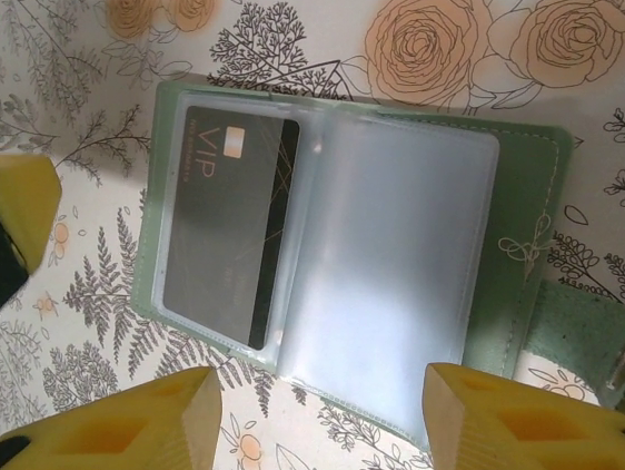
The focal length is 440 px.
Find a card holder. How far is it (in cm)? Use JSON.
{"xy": [535, 207], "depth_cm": 12.3}
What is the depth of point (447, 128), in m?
0.14
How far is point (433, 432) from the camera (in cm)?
8.8
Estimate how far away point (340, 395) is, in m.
0.15
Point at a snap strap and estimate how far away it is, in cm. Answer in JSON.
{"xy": [608, 348], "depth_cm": 11.3}
